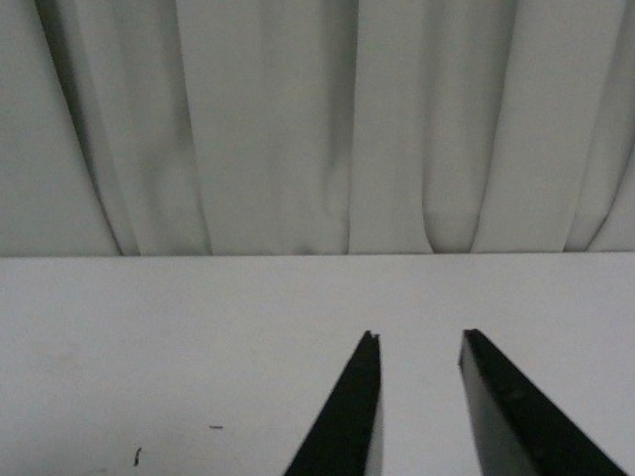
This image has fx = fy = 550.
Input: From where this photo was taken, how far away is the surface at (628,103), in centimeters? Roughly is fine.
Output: roughly 48 centimetres
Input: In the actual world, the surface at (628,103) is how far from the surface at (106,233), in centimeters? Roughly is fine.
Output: roughly 54 centimetres
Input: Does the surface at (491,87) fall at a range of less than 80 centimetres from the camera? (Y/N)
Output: Y
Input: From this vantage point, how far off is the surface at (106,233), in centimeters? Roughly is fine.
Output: roughly 61 centimetres
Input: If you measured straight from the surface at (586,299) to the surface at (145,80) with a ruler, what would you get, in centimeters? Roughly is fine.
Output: roughly 46 centimetres
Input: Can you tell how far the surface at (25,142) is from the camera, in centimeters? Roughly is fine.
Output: roughly 53 centimetres
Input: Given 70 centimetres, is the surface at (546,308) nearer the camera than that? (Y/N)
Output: Y
